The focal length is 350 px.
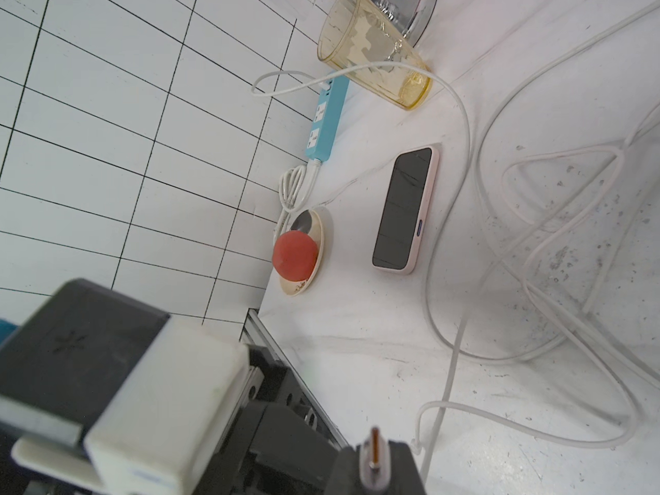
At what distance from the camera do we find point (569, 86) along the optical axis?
11.75 inches

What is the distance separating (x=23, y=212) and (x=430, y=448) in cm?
68.4

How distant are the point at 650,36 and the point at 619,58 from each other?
21 mm

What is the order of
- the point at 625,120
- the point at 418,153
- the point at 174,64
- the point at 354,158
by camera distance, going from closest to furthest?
1. the point at 625,120
2. the point at 418,153
3. the point at 354,158
4. the point at 174,64

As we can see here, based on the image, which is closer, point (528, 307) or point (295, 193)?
point (528, 307)

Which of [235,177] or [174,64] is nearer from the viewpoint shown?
[174,64]

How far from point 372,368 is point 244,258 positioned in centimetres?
45.6

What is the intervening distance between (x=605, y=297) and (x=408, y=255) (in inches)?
8.18

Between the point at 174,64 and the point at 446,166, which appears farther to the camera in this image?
the point at 174,64

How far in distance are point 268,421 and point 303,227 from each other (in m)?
0.554

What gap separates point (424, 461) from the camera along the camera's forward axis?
0.324 m

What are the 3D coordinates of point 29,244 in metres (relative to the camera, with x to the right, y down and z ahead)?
(-0.479, -0.002, 0.627)

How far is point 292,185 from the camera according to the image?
76.8 centimetres

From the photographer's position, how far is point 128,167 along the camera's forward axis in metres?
0.667

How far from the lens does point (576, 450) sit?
0.222 m

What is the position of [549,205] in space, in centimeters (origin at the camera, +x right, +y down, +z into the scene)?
(19.2, -3.4, 28.5)

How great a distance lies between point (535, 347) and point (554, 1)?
323 millimetres

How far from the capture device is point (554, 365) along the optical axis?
0.812 feet

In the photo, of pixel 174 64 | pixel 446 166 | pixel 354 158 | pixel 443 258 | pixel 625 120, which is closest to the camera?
pixel 625 120

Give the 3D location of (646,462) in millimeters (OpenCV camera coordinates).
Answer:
(198, 125, 188)

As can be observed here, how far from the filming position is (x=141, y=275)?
709 millimetres

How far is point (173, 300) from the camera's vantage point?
0.745 meters

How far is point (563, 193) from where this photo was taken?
0.910 ft
